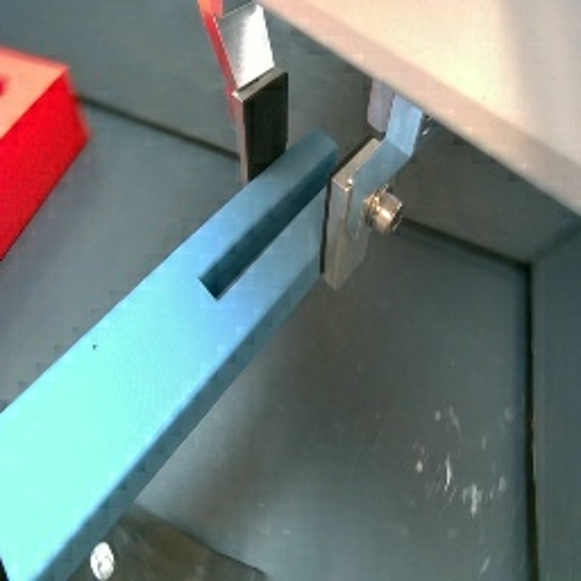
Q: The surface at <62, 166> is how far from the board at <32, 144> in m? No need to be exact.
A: about 0.03m
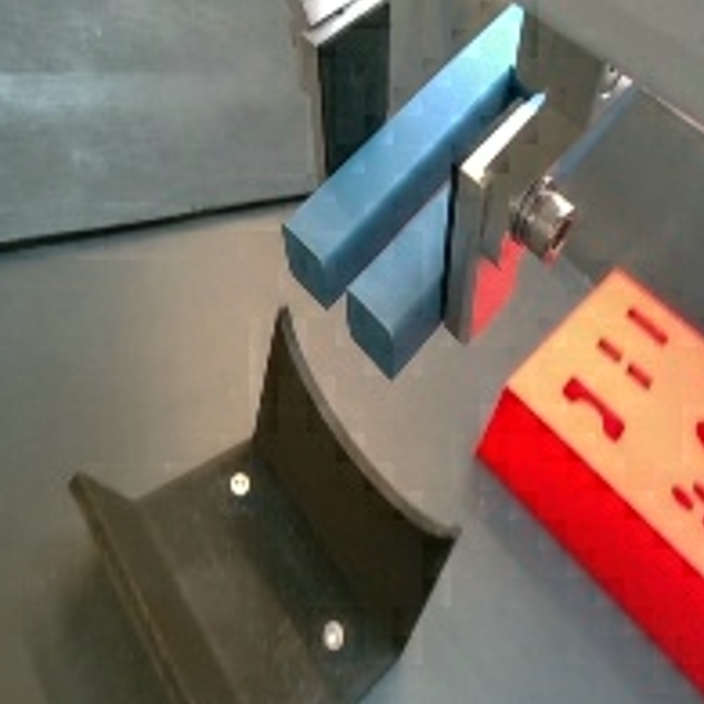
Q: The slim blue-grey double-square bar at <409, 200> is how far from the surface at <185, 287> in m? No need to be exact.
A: about 0.28m
